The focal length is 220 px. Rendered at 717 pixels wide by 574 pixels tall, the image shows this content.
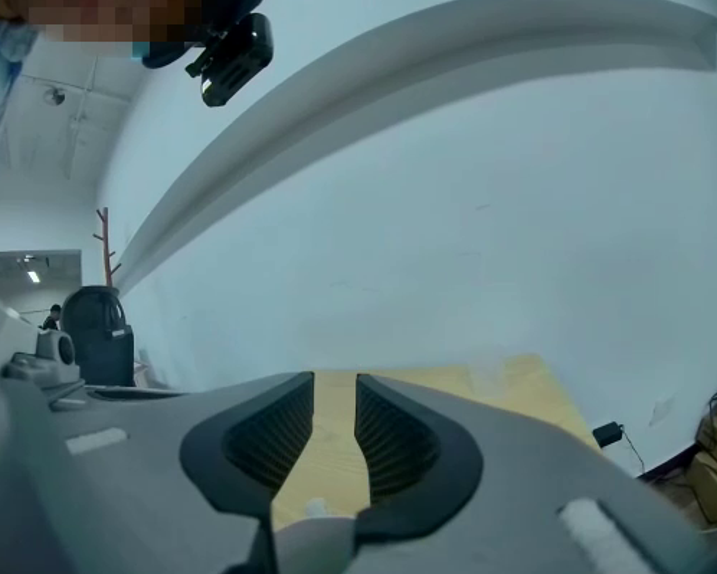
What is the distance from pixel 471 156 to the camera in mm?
389

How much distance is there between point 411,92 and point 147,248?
153.9 cm

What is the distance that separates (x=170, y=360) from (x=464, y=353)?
1.495 m

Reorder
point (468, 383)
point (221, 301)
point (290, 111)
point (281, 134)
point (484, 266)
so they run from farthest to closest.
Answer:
1. point (221, 301)
2. point (281, 134)
3. point (290, 111)
4. point (484, 266)
5. point (468, 383)

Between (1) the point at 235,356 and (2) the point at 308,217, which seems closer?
(2) the point at 308,217

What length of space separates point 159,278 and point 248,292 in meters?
0.828

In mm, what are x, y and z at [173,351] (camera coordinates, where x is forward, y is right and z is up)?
(969, -1040, -395)

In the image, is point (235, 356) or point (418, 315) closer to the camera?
point (418, 315)

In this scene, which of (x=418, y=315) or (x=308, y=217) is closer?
(x=418, y=315)

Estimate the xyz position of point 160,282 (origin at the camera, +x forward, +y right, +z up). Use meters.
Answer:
(0.946, -1.117, 0.004)

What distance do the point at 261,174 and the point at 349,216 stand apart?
1.138ft

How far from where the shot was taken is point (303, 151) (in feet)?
1.724

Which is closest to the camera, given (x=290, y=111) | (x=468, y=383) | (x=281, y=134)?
(x=468, y=383)

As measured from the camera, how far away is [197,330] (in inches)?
32.26

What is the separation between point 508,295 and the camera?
0.401 m

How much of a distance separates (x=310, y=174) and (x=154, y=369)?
1.789m

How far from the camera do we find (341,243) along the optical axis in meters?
0.519

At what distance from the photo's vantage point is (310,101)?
44.0cm

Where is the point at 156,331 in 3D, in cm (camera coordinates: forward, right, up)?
(105.5, -129.1, -31.9)

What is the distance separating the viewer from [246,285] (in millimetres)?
658

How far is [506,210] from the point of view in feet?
1.256

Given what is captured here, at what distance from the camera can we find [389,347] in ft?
1.663

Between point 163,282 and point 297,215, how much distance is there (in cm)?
99.8
